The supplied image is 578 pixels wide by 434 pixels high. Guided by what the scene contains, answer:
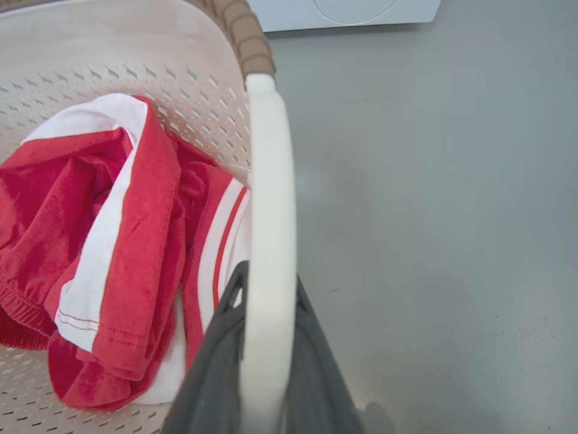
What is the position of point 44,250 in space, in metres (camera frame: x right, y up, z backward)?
(-0.137, -0.019, -0.150)

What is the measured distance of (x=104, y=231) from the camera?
0.129 meters

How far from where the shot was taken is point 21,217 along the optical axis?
0.149m

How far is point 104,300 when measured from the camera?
12.6cm

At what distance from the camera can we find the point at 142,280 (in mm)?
132

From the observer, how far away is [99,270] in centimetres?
12.7

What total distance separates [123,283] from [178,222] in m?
0.041

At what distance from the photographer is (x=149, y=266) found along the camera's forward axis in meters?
0.134

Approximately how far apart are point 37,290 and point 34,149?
0.259 ft

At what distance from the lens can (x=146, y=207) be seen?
0.446 ft

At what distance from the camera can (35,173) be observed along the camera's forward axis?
0.498 feet

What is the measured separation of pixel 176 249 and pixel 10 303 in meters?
0.100

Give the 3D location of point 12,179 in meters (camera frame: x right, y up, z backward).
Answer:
(-0.155, 0.021, -0.147)

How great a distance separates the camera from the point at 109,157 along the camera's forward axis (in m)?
0.160

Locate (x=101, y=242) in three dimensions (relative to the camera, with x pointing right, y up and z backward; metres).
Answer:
(-0.087, -0.012, -0.128)

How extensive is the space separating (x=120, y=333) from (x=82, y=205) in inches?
3.21
